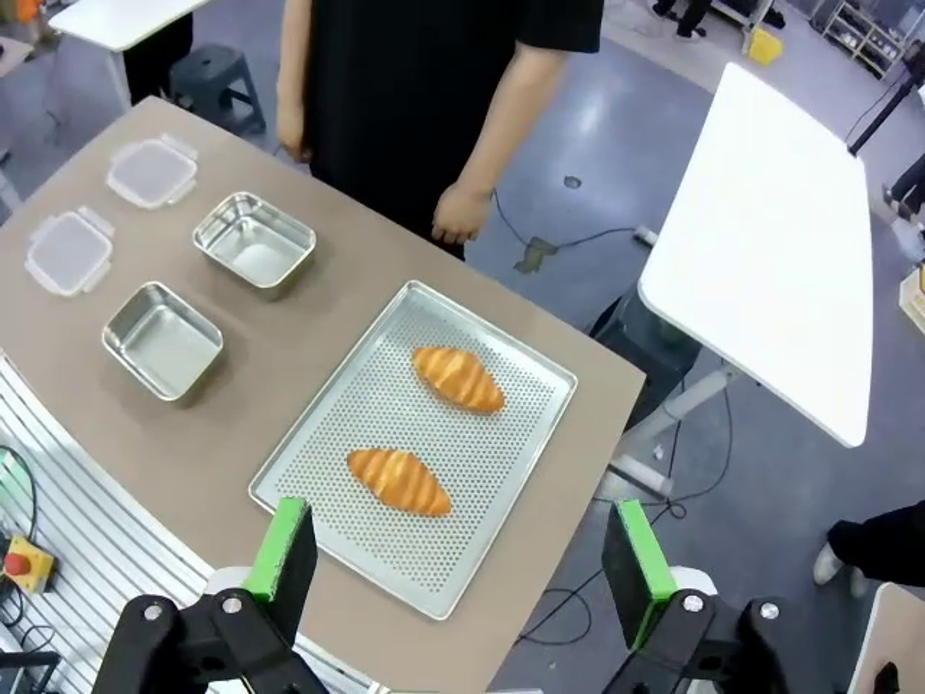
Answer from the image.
- the croissants real width: 7.0cm
- the tray span across: 30.9cm
- the croissants depth from viewpoint: 63.9cm
- the croissants longest dimension: 13.2cm
- depth of the tray: 71.6cm
